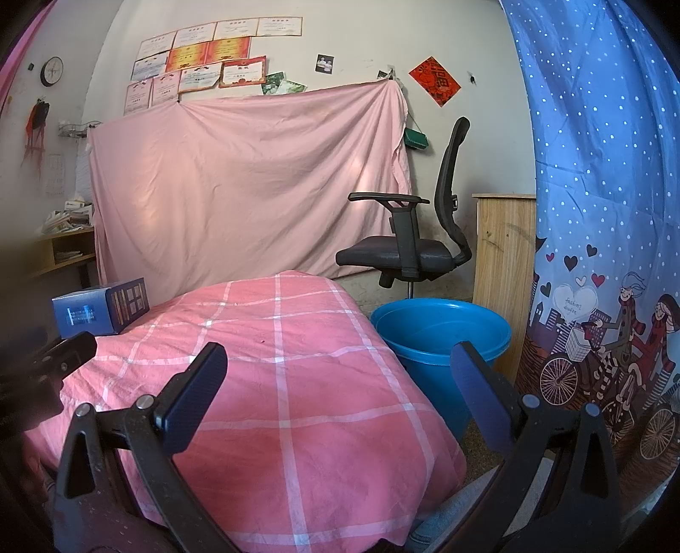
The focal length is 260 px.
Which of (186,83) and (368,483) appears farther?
(186,83)

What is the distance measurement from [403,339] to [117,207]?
155.3 centimetres

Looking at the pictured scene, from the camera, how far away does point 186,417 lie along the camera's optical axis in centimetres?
6.6

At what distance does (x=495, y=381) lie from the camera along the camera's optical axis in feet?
0.24

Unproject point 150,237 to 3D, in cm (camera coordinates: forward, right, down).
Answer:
(115.9, -101.7, -18.5)

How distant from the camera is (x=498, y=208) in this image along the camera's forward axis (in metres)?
0.73

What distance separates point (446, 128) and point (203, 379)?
1.87 metres

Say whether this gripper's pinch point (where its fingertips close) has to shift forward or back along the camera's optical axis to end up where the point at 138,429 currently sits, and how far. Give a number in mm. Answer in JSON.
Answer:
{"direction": "back", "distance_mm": 82}

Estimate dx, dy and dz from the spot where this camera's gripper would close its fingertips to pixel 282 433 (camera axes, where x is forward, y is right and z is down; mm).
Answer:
(41, -42, 88)

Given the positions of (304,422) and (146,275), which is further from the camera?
(146,275)

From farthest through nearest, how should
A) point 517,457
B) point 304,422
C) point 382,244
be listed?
point 382,244 > point 304,422 > point 517,457

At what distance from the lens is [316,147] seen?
4.215 ft

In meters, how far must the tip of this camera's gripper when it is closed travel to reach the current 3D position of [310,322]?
0.23

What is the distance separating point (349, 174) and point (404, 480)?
1391 mm

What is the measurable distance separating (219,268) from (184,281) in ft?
0.75

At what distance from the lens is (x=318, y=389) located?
0.22 metres

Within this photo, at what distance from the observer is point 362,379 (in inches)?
9.32

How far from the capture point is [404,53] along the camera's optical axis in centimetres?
128.6

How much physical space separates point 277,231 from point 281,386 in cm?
118.7

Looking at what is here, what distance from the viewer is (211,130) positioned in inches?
45.38

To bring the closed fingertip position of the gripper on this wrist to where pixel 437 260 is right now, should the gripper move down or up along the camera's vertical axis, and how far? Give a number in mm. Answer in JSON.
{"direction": "up", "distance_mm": 74}

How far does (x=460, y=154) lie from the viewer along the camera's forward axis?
150.6 centimetres

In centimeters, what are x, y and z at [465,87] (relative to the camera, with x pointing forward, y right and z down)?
(142.0, 97.5, -138.3)

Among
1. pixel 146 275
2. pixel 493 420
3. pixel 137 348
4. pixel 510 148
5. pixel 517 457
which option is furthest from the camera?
pixel 510 148

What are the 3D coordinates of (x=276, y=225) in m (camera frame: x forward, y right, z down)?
(1.335, -0.314, -0.242)

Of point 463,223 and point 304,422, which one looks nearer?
point 304,422

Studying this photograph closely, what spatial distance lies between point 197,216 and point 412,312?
1.19 meters
